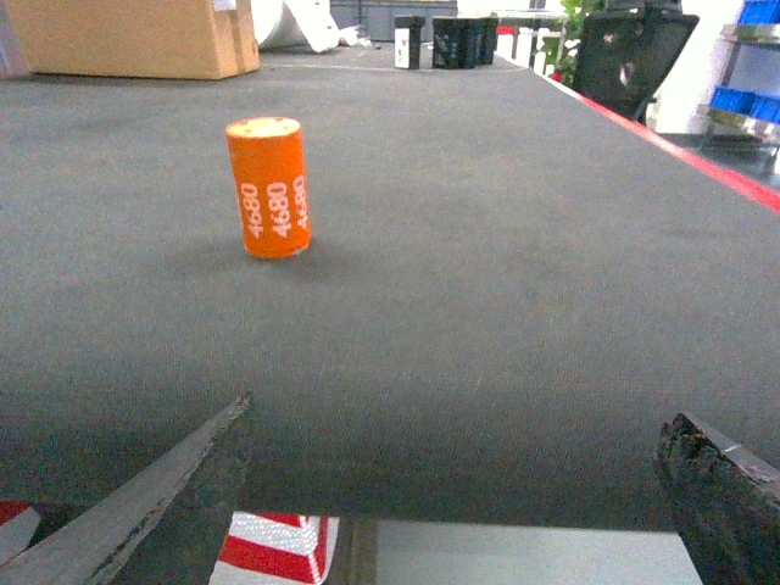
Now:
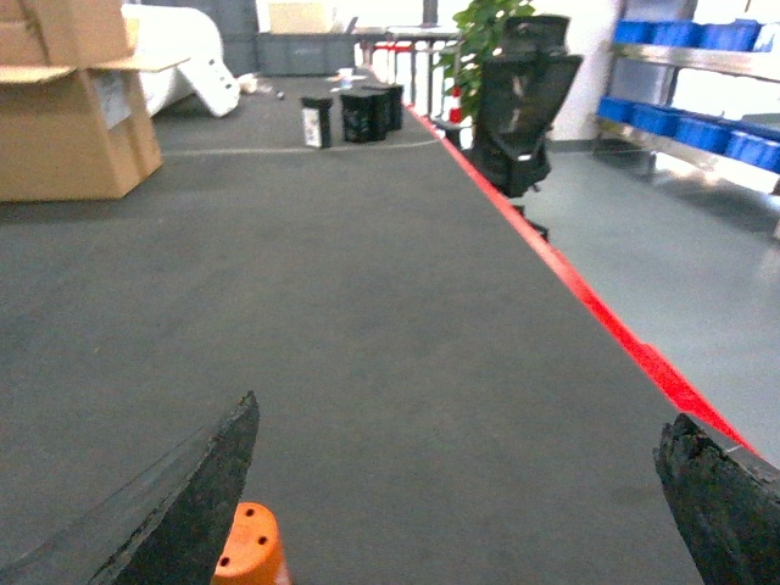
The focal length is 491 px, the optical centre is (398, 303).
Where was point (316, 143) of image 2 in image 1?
[404, 64]
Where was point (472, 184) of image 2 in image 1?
[556, 90]
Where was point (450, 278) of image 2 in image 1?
[518, 130]
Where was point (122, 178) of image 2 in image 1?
[222, 59]
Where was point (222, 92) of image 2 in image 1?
[323, 31]
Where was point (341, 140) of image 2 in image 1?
[430, 67]
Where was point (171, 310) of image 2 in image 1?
hidden
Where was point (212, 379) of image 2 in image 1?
hidden
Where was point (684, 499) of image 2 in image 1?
on the gripper
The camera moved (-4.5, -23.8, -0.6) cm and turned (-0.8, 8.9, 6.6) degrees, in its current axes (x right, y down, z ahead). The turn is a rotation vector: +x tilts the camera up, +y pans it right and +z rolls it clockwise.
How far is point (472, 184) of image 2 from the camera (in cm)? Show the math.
Same point in image 1: (556, 90)
Lens distortion: small
With the camera's turn undone = (556, 90) rotated by (0.8, -8.9, -6.6) degrees = (451, 77)
Disparity in y = 77 - 184 = -107 px
Pixels from centre = 77 - 303 = -226 px
Depth = (focal length × move down - pixels from centre × move ahead) / disparity = (491 × (-23.8) - (-226) × (-0.6)) / (-107) = (-11685.8 - 135.6) / (-107) = -11821.4 / (-107) = 110.5 cm
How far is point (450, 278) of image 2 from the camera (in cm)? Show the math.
Same point in image 1: (518, 130)
Lens distortion: small
With the camera's turn undone = (518, 130) rotated by (0.8, -8.9, -6.6) degrees = (420, 118)
Disparity in y = 118 - 278 = -160 px
Pixels from centre = 118 - 303 = -185 px
Depth = (focal length × move down - pixels from centre × move ahead) / disparity = (491 × (-23.8) - (-185) × (-0.6)) / (-160) = (-11685.8 - 111) / (-160) = -11796.8 / (-160) = 73.7 cm
